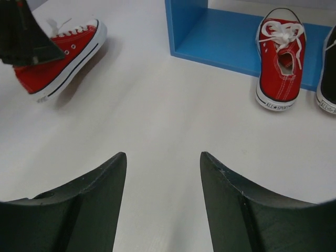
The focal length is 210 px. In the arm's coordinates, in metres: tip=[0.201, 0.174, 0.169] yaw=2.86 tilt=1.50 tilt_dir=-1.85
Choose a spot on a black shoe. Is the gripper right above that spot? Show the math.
Black shoe: pixel (328, 78)
Going straight down, the gripper lands at: (176, 211)
Error right in the picture ≈ 0.247 m
Error up in the picture ≈ 0.176 m
Picture right, in the arm's axes = (cos(yaw), sin(yaw)) = (cos(2.86), sin(2.86)) = (-0.961, 0.278)
Picture up, in the arm's axes = (-sin(yaw), cos(yaw)) = (-0.278, -0.961)
Move = error right * picture right + error up * picture up = 0.247 * (-0.961, 0.278) + 0.176 * (-0.278, -0.961) = (-0.286, -0.100) m
New position = tip + move = (0.201, 0.174) + (-0.286, -0.100) = (-0.085, 0.074) m
Distance to move = sqrt((-0.286)^2 + (-0.100)^2) = 0.303 m
Lined up (within 0.02 m)? 0.303 >= 0.02, so no
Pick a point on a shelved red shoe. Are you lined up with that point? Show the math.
Shelved red shoe: pixel (278, 58)
Going straight down, the gripper lands at: (176, 211)
Error right in the picture ≈ 0.184 m
Error up in the picture ≈ 0.228 m
Picture right, in the arm's axes = (cos(yaw), sin(yaw)) = (cos(2.86), sin(2.86)) = (-0.961, 0.278)
Picture up, in the arm's axes = (-sin(yaw), cos(yaw)) = (-0.278, -0.961)
Move = error right * picture right + error up * picture up = 0.184 * (-0.961, 0.278) + 0.228 * (-0.278, -0.961) = (-0.240, -0.168) m
New position = tip + move = (0.201, 0.174) + (-0.240, -0.168) = (-0.039, 0.006) m
Distance to move = sqrt((-0.240)^2 + (-0.168)^2) = 0.293 m
Lined up (within 0.02 m)? 0.293 >= 0.02, so no
